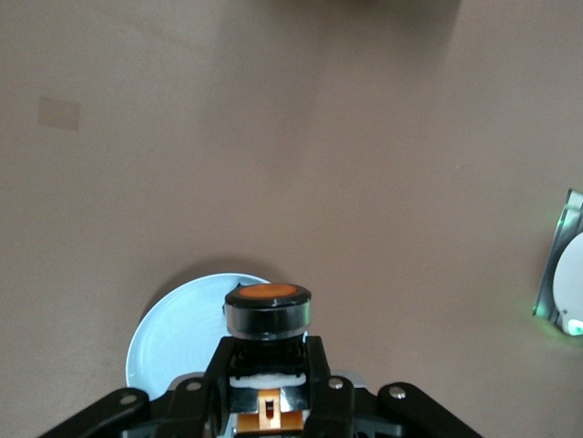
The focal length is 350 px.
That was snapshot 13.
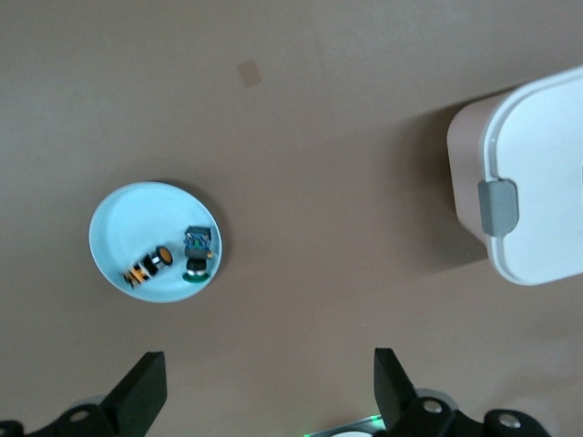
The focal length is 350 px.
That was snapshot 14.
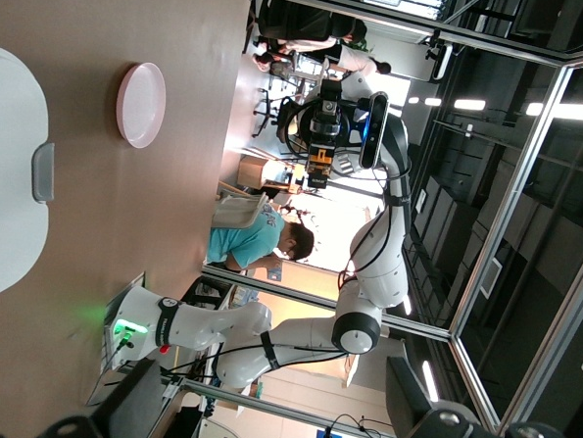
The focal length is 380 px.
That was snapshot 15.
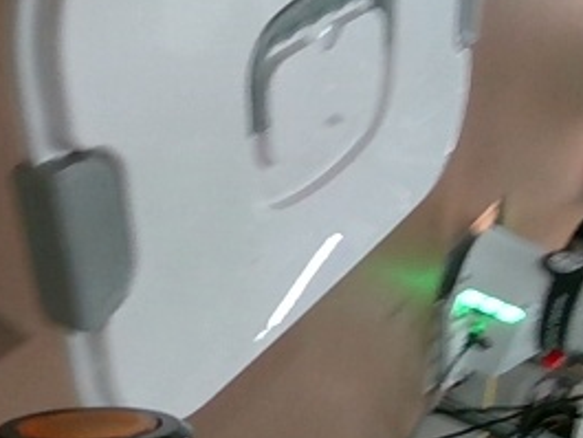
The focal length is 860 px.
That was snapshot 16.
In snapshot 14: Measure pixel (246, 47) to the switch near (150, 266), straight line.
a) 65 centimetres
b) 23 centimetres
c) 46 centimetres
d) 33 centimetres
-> d)
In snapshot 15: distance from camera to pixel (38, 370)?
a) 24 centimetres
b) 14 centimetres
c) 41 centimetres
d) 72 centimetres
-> d)
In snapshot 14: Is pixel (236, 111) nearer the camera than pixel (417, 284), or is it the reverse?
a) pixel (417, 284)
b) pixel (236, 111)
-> b)
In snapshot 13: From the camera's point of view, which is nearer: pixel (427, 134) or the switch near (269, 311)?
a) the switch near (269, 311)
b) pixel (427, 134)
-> a)
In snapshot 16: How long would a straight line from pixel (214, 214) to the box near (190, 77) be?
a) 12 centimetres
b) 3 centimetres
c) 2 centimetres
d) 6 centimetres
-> d)
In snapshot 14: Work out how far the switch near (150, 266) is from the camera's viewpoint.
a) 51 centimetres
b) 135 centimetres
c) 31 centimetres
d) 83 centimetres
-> a)
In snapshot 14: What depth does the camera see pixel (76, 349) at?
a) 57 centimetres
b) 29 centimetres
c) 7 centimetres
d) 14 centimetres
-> a)
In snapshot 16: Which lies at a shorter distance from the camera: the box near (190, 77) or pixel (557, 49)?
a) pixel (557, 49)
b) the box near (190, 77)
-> b)
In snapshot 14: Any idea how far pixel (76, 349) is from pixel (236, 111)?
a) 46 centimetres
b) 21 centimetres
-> a)
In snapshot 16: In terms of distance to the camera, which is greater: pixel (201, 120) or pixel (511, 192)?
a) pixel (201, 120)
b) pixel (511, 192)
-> b)
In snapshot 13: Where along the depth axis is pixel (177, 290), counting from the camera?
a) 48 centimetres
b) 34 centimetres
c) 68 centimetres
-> b)
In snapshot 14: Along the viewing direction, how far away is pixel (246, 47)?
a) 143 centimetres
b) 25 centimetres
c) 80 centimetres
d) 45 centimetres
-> d)
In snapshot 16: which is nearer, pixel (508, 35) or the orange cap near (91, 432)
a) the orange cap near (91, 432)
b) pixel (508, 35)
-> a)
